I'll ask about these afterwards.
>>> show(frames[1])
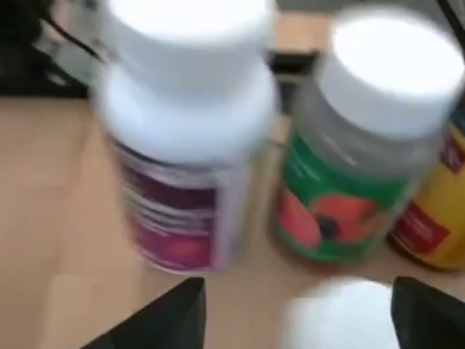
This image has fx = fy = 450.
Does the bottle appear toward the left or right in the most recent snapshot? right
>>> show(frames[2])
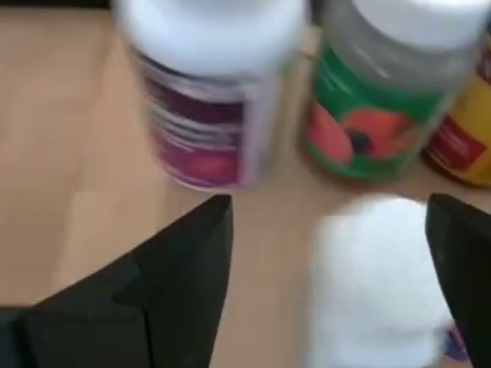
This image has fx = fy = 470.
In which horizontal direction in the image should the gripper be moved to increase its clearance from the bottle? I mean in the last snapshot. left
